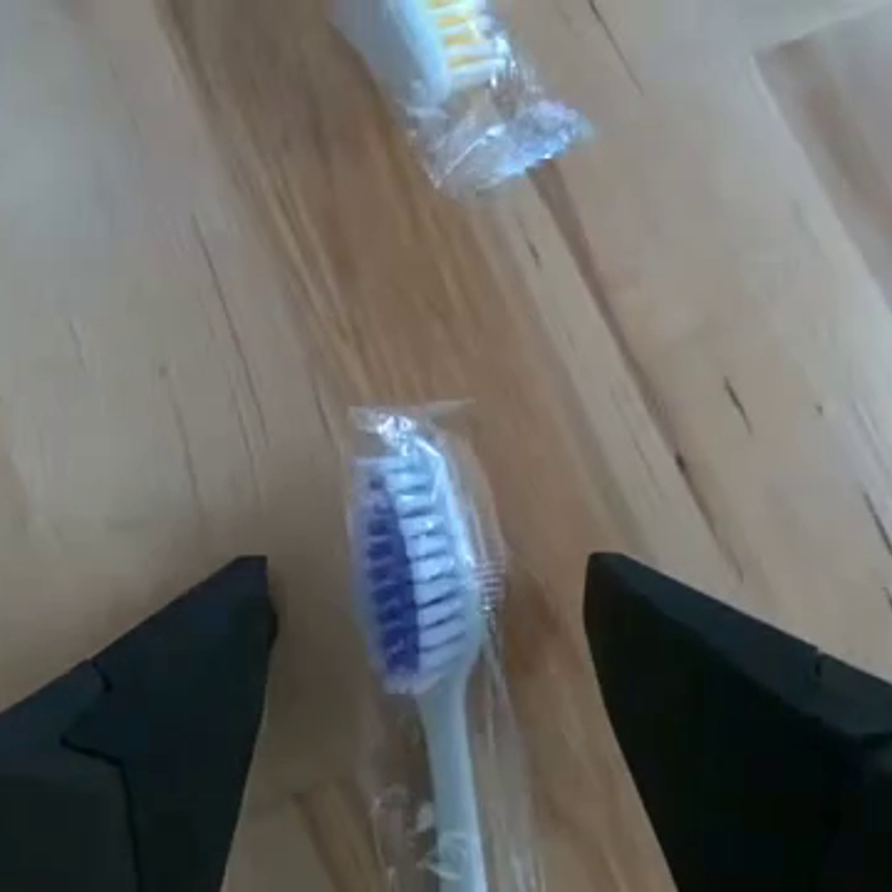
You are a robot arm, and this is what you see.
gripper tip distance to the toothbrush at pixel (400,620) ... 0.019 metres
